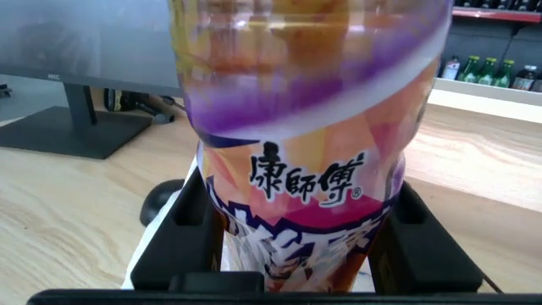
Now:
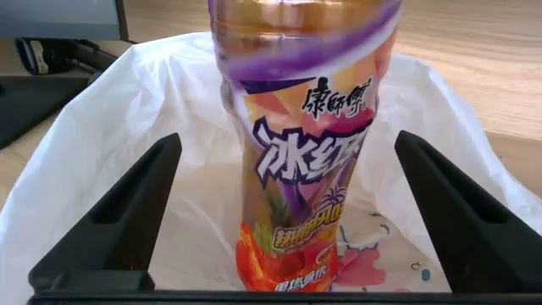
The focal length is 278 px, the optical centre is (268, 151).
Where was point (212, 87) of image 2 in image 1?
hidden
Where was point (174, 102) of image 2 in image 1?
hidden
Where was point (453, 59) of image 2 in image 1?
hidden
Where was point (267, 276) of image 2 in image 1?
hidden
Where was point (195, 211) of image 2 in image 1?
hidden
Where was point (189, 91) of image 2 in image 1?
hidden
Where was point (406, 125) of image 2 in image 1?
hidden
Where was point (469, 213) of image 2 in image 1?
on the gripper
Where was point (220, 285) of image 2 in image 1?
hidden
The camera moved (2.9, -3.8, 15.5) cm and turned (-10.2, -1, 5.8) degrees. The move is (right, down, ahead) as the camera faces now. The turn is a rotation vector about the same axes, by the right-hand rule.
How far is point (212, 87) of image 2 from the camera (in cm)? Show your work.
Match in image 1: hidden, so can't triangulate
Depth ≈ 17.1 cm
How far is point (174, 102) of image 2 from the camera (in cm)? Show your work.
Match in image 1: hidden, so can't triangulate
Depth ≈ 17.0 cm
